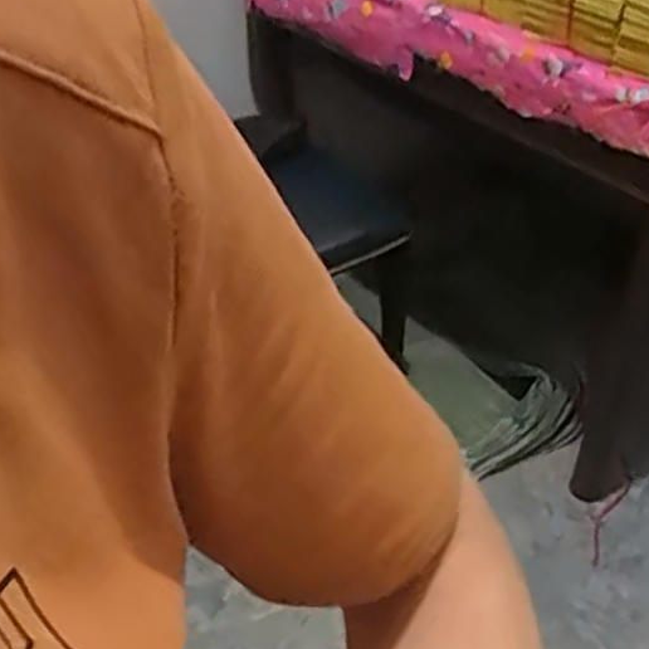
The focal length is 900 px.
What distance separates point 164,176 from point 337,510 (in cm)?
11.1

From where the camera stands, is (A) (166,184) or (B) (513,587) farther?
(B) (513,587)

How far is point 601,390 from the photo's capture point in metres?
1.978

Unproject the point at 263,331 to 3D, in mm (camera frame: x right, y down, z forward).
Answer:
(-15, 2, 228)

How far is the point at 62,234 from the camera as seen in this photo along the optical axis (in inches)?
7.17

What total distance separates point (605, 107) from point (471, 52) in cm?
27.8

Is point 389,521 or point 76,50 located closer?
point 76,50

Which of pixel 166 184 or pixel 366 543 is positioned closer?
pixel 166 184

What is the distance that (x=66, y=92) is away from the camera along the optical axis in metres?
0.176

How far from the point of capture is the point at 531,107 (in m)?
1.399

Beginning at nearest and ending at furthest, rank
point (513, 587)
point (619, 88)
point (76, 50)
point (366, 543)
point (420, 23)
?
1. point (76, 50)
2. point (366, 543)
3. point (513, 587)
4. point (619, 88)
5. point (420, 23)

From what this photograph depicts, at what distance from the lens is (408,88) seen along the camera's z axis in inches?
62.76

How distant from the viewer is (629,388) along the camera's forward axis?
196.2 cm

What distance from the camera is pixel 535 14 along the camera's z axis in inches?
54.86

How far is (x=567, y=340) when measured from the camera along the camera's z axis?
1962 millimetres

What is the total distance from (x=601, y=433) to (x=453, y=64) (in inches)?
36.46

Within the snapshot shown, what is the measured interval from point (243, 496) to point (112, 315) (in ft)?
0.232

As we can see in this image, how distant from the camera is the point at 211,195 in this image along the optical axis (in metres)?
0.205

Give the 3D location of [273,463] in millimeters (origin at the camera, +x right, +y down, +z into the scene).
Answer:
(-13, 37, 242)

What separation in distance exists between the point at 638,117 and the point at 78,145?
1196 mm

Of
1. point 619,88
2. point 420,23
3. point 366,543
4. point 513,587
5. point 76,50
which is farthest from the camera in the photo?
point 420,23

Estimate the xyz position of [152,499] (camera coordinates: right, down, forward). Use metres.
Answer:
(-0.041, 0.043, 0.221)

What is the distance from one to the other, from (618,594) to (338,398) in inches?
58.48
